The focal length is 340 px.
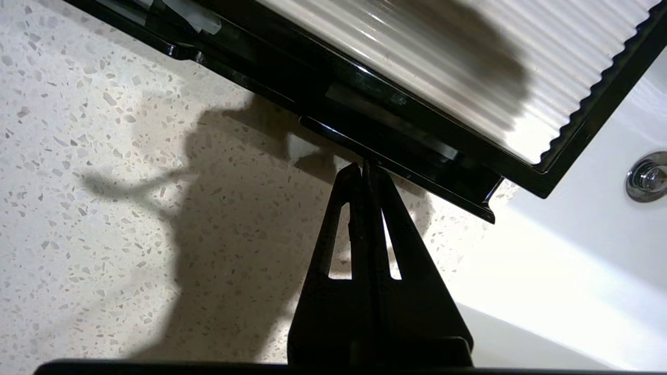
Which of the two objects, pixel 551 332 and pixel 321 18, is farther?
pixel 551 332

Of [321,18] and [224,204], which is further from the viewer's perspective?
[224,204]

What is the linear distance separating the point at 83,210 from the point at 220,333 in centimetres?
10.7

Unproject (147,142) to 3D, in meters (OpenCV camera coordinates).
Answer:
(-0.094, -0.026, 0.170)

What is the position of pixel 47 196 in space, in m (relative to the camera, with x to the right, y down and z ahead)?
(-0.150, 0.001, 0.176)

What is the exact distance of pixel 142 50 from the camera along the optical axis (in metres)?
0.156

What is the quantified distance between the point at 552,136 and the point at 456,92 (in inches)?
1.52

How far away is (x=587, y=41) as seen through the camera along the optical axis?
4.09 inches

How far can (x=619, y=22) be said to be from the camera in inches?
4.02

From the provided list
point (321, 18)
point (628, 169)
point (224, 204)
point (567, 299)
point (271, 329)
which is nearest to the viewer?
point (321, 18)

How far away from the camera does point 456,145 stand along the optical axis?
10.9 centimetres

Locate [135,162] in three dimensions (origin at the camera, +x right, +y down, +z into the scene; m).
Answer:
(-0.102, -0.017, 0.173)

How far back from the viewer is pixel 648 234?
386 millimetres

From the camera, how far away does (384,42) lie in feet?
0.328

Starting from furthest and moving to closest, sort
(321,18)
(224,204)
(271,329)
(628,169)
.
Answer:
(628,169)
(271,329)
(224,204)
(321,18)

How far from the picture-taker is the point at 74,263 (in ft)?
0.627

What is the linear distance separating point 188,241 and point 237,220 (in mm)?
31

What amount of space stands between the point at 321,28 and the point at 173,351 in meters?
0.216

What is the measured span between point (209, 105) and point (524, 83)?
0.135 m

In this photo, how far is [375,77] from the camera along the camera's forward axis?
4.00 inches

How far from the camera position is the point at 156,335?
8.37 inches

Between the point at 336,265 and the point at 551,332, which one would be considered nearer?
the point at 336,265

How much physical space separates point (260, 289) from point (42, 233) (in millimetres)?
122
